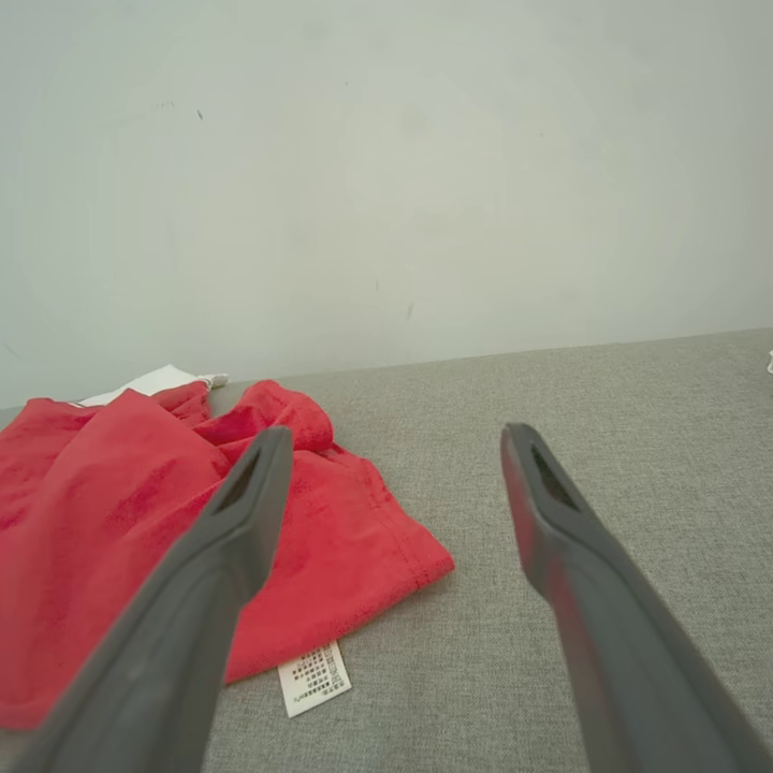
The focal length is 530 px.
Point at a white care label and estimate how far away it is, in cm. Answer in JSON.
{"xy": [316, 672], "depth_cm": 20.8}
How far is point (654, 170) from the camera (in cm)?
51.9
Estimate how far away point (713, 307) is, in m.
0.572
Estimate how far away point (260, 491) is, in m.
0.092
